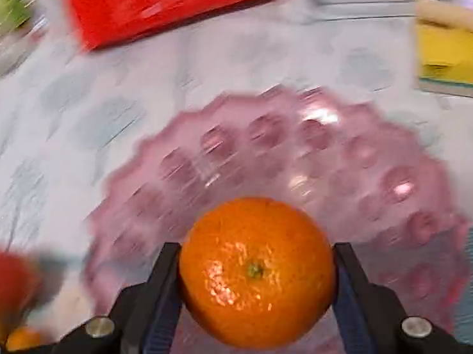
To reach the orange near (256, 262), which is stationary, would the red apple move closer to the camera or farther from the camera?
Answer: closer
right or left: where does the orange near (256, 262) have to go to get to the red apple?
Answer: left
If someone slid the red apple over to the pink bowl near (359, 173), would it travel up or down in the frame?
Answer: up
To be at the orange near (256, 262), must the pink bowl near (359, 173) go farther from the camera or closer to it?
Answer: closer
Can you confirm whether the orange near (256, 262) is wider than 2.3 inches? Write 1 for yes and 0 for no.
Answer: 0
